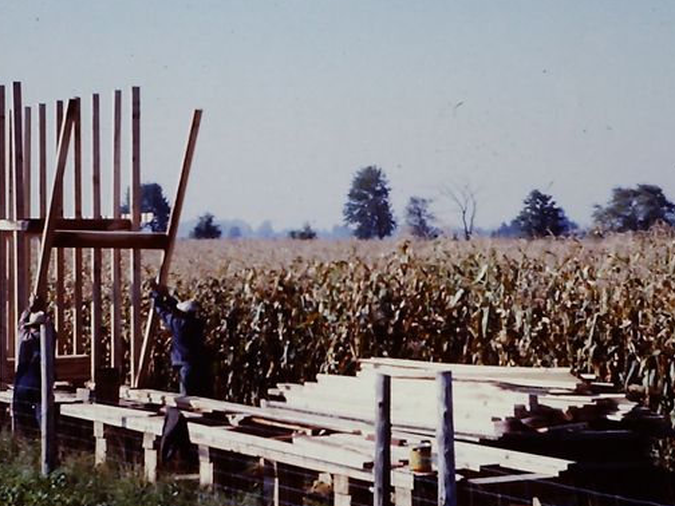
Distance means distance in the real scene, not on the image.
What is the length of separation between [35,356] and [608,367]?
6603 mm

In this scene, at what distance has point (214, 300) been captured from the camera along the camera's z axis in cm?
1659

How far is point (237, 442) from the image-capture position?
10253mm

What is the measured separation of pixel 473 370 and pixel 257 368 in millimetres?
4920

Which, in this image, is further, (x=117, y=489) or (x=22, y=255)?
(x=22, y=255)

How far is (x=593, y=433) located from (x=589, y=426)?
0.70 feet

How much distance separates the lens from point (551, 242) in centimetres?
1554

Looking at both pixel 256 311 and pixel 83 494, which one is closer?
pixel 83 494

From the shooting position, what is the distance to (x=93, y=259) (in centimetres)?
1347

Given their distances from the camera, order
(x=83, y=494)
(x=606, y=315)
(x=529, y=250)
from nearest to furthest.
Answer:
(x=83, y=494) < (x=606, y=315) < (x=529, y=250)

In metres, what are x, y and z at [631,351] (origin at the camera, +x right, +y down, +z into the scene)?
(3.27, 1.09, 12.49)

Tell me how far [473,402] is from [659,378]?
327cm

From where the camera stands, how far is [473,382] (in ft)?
34.3

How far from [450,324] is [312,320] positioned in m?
1.96

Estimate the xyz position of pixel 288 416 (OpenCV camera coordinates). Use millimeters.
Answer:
(-493, 1644, 11205)

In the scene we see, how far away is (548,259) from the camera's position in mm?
14225

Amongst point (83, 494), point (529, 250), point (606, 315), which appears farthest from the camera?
point (529, 250)

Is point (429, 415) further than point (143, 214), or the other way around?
point (143, 214)

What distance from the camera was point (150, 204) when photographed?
7347cm

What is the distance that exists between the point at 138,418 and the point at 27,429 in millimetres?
2293

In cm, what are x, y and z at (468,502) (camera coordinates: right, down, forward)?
(110, 211, 954)

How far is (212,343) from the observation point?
53.0 ft

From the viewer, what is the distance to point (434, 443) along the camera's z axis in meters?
9.51
